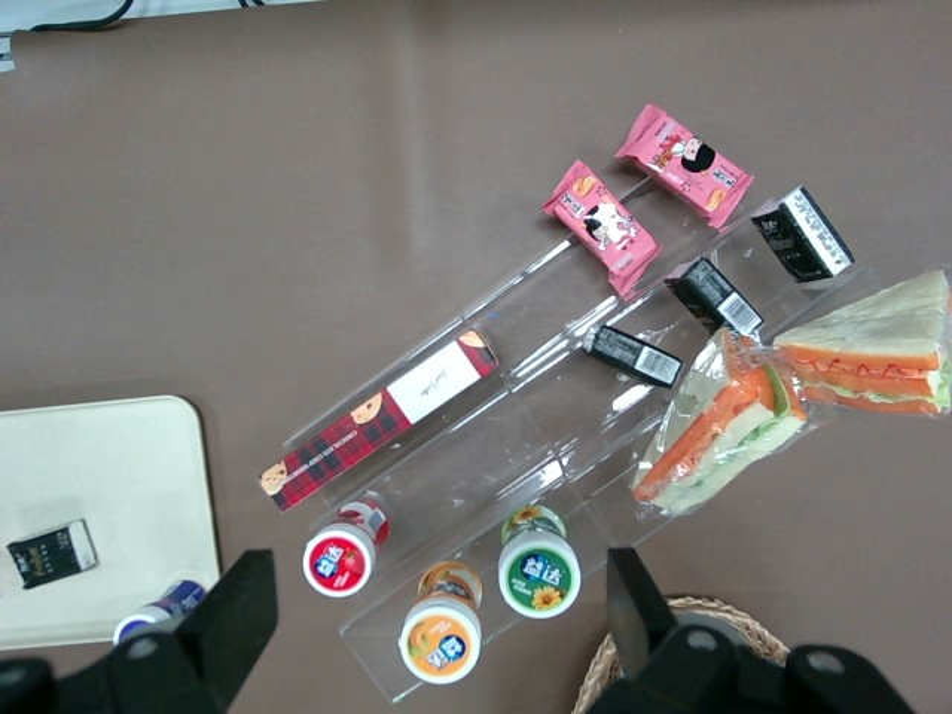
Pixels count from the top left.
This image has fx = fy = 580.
Q1. In the direction the gripper is pointing, how far off is the sandwich at pixel (735, 409) (mm)? A rough figure will do. Answer in JSON.
A1. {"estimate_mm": 210}

Q2. Figure out whether the sandwich at pixel (735, 409) lies left or right of the hand. Answer in JSON.
A2. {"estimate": "right"}

